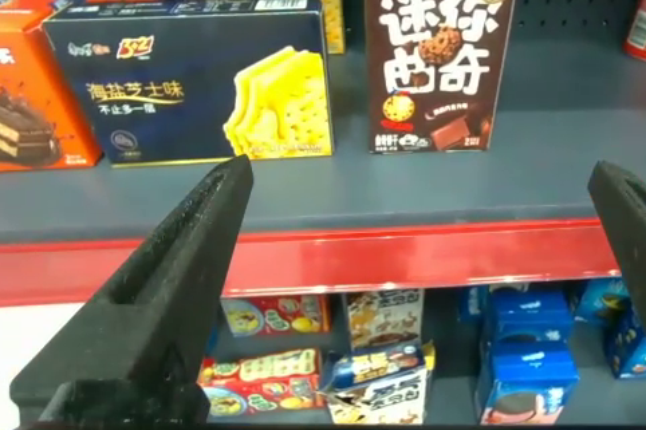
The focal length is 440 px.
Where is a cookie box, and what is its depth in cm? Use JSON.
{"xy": [442, 51], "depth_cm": 28.1}
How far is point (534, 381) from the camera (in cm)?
49.0
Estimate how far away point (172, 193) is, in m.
0.290
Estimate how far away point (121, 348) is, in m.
0.068
